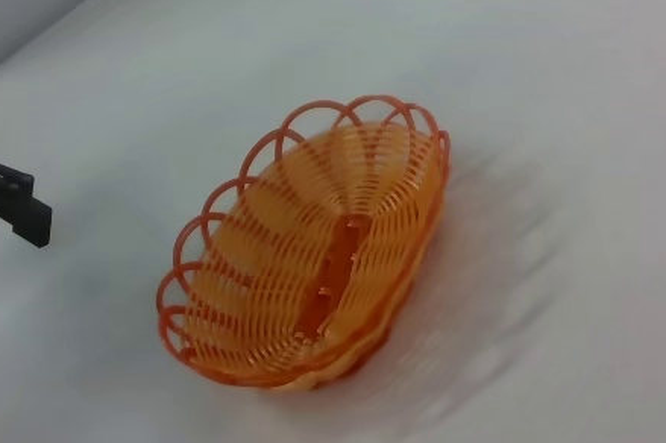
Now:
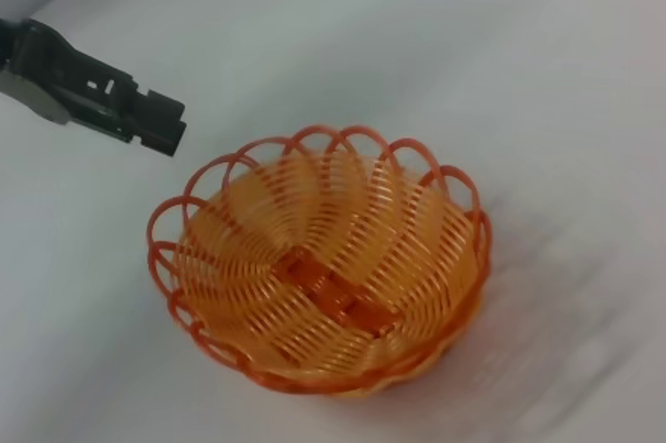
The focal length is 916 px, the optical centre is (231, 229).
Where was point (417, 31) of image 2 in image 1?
[428, 41]
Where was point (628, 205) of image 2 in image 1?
[626, 205]
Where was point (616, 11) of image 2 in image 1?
[617, 23]
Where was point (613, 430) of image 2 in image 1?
[609, 410]
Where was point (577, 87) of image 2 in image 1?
[579, 94]
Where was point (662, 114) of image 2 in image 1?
[659, 120]
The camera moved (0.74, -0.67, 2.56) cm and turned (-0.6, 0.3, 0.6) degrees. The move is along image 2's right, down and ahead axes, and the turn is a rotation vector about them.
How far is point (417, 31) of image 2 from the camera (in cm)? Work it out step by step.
Same point in image 1: (428, 41)
Lens distortion: small
Without the rotation = (428, 41) rotated by (0.6, -0.3, -0.6) degrees = (421, 29)
Shift in x = 421 - 417 = 4 px, too small to triangulate
Estimated depth ≈ 52.0 cm
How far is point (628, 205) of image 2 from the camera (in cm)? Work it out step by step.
Same point in image 1: (626, 205)
Lens distortion: small
Without the rotation = (626, 205) rotated by (0.6, -0.3, -0.6) degrees = (620, 191)
Shift in y = 191 - 205 = -14 px
Pixels from centre = 191 - 229 = -38 px
Depth = (focal length × move down - pixels from centre × move ahead) / shift = (916 × (-0.67) - (-38) × 2.56) / (-14) = (-613.72 - (-97.28)) / (-14) = -516.44 / (-14) = 36.9 cm
